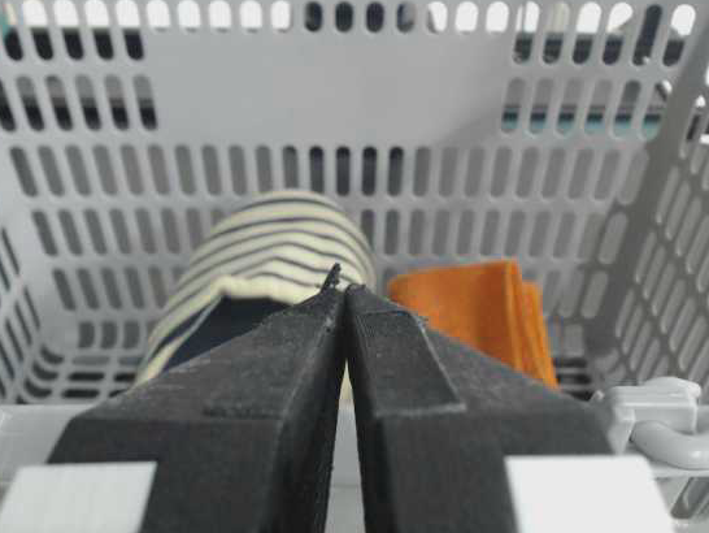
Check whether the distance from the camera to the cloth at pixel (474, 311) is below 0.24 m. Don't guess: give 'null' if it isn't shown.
No.

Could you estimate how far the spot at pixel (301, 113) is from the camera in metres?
0.47 m.

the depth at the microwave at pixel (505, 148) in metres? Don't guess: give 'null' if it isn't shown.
null

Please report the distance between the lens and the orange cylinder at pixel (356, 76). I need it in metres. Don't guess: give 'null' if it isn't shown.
null

